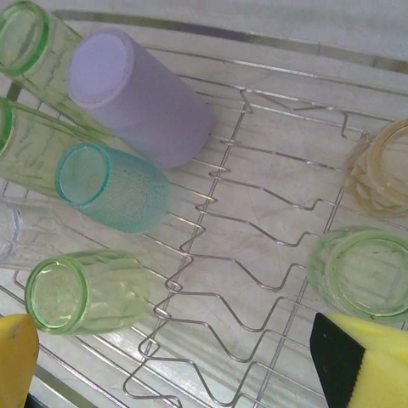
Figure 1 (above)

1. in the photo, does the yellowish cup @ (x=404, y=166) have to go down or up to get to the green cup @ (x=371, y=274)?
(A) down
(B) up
A
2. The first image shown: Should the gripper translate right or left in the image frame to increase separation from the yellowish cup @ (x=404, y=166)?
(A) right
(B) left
B
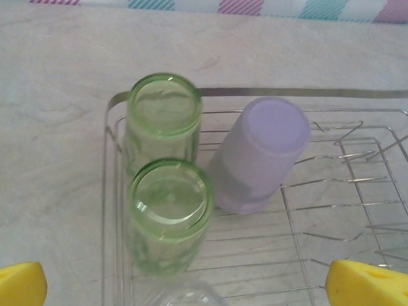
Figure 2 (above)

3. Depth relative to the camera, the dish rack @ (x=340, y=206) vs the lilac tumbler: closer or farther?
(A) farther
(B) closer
A
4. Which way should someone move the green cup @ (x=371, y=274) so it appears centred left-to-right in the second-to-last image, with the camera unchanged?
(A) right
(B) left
B
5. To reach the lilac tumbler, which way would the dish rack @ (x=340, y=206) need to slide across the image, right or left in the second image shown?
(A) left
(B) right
A
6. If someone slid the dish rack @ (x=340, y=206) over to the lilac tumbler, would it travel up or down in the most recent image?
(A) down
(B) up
B
